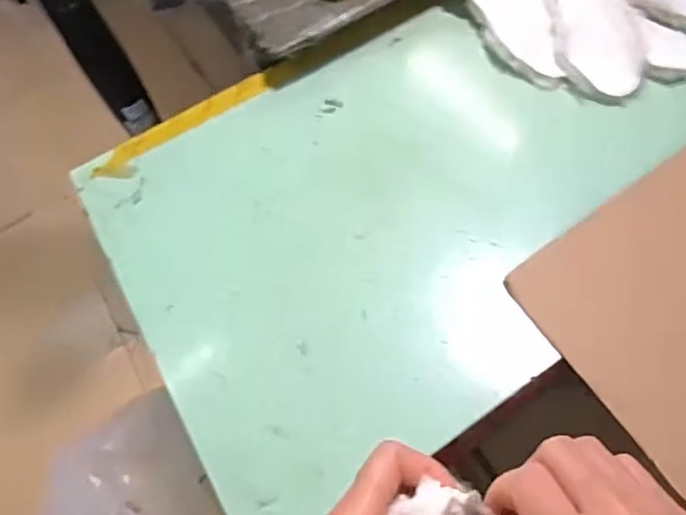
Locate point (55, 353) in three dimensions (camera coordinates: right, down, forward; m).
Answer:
(-0.613, 0.208, 1.463)

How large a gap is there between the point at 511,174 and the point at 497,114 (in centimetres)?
9.0

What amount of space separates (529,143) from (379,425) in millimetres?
341

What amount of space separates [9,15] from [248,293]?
6.539 ft

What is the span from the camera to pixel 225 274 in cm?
68.0

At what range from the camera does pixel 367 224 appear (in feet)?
2.151

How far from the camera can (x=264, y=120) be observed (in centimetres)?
75.8

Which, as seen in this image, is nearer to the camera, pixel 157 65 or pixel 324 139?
pixel 324 139

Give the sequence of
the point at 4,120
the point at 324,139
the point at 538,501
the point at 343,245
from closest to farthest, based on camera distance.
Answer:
the point at 538,501 < the point at 343,245 < the point at 324,139 < the point at 4,120

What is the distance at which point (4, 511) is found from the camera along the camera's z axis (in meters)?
1.369

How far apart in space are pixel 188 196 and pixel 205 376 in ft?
0.711

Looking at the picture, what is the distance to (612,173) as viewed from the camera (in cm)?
60.7

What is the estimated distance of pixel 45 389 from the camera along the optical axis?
1.444 m

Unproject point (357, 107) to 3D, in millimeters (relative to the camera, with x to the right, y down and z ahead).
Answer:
(20, -183, 742)

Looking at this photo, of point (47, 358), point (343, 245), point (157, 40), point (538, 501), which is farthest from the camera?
point (157, 40)

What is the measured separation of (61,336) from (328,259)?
3.371 feet

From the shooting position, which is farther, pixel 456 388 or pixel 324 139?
pixel 324 139

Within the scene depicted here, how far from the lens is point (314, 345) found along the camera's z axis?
0.622 metres

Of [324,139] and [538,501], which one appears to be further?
[324,139]

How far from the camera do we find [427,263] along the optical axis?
2.061 ft

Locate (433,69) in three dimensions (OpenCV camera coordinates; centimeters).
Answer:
(11.5, -23.8, 75.1)

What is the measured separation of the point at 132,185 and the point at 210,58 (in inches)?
50.31

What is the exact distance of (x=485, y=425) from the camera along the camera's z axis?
1.785 feet
